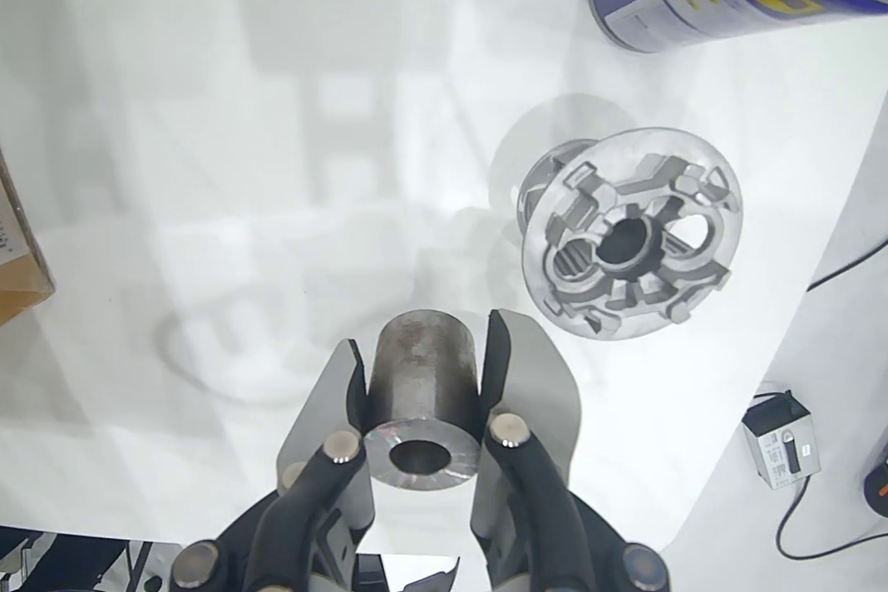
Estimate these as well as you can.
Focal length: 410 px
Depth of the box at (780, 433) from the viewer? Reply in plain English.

The camera is separated from the box at (780, 433) by 810 millimetres.

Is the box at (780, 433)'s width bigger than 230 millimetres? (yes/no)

No

